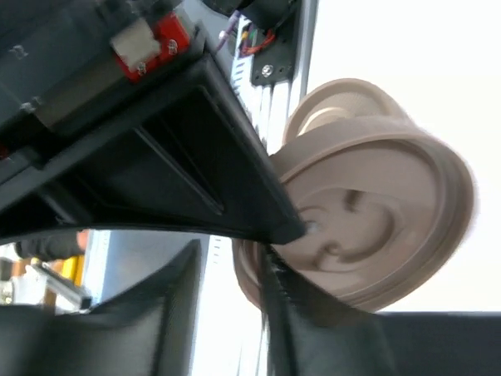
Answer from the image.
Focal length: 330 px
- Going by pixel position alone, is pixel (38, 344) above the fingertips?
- No.
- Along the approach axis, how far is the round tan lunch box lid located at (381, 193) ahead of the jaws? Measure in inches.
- 0.6 inches.
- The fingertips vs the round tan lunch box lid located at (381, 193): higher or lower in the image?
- Lower.
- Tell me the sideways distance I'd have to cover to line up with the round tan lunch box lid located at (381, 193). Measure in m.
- Right: 0.070 meters.
